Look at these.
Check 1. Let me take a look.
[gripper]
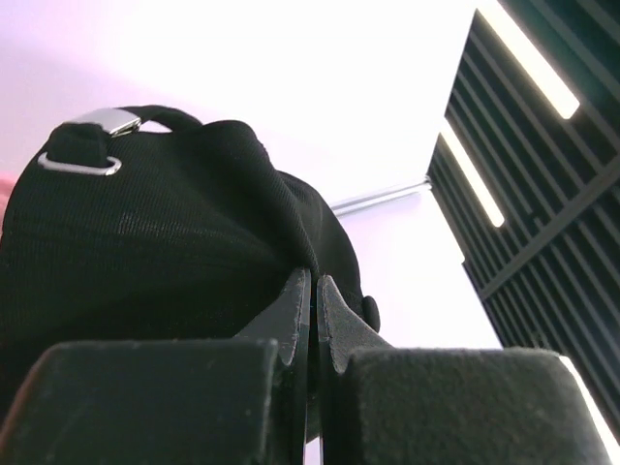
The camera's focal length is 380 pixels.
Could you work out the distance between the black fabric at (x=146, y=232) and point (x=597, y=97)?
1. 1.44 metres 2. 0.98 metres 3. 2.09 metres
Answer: 3.
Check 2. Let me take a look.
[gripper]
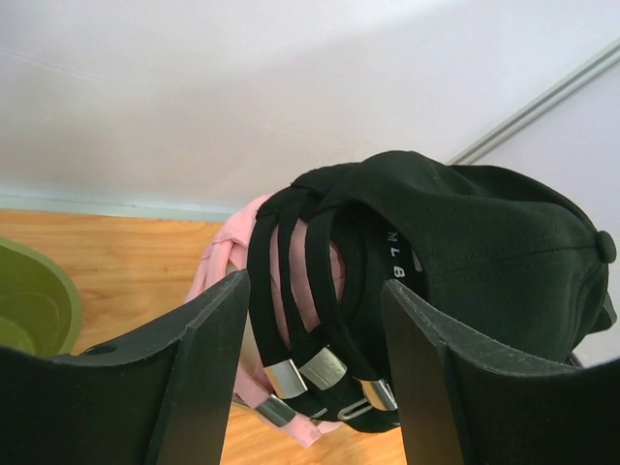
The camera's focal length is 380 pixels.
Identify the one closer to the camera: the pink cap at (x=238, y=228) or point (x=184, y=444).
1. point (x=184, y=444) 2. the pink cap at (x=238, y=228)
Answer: 1.
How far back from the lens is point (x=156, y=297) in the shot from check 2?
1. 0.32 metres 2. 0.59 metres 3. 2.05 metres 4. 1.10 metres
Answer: 2.
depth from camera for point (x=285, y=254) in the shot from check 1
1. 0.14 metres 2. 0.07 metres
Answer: 1.
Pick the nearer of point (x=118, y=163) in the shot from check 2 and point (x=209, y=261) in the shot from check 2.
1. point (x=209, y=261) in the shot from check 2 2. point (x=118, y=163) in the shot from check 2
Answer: 1.
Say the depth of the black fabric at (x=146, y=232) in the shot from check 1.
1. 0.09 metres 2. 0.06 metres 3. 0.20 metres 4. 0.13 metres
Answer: 4.
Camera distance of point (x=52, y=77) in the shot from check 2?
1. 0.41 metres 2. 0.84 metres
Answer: 1.
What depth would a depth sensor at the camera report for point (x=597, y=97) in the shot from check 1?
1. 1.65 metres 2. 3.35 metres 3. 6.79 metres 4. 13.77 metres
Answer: 1.
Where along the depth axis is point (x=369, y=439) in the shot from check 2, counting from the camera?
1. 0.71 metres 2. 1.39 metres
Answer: 1.
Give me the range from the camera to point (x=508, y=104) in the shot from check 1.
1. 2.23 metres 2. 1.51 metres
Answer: 1.
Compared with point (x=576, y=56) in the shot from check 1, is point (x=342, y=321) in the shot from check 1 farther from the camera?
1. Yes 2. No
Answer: 2.
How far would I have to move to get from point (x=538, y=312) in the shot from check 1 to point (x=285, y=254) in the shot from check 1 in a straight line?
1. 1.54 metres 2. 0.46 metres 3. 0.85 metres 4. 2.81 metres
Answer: 4.
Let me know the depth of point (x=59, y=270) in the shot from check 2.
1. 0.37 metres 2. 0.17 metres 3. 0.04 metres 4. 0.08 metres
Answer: 1.
